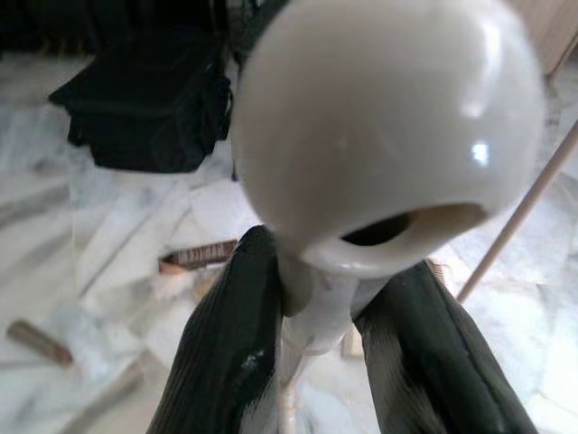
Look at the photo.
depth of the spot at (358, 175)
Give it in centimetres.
Maybe 6.0 centimetres.
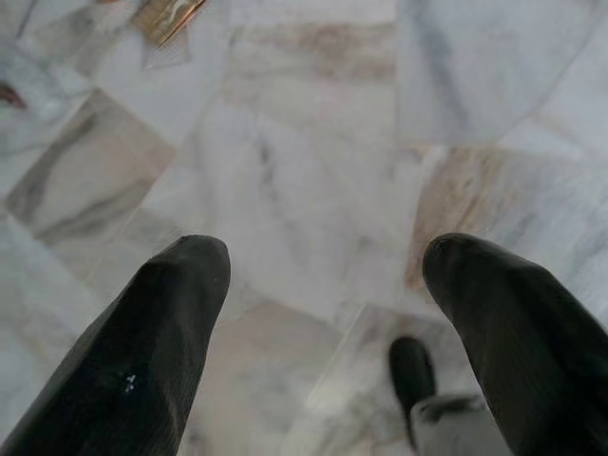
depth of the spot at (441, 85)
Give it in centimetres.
Maybe 70.8 centimetres.
